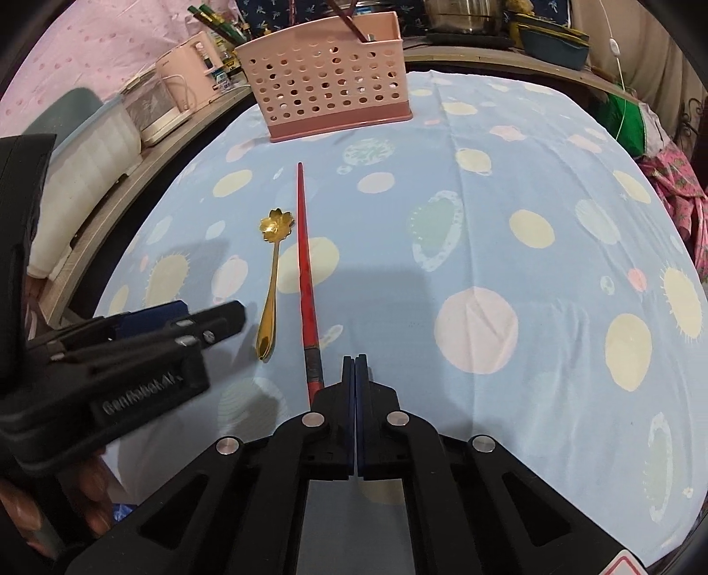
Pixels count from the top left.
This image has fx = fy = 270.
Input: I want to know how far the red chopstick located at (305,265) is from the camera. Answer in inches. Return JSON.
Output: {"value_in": 7.0}
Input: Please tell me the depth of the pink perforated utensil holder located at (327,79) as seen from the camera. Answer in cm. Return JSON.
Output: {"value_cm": 23.2}
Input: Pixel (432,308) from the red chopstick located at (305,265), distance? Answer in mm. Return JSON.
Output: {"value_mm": 87}
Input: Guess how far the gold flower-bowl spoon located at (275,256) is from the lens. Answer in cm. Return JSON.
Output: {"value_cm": 19.1}
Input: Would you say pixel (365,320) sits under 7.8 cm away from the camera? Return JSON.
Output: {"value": false}
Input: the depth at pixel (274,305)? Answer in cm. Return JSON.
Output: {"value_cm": 16.7}
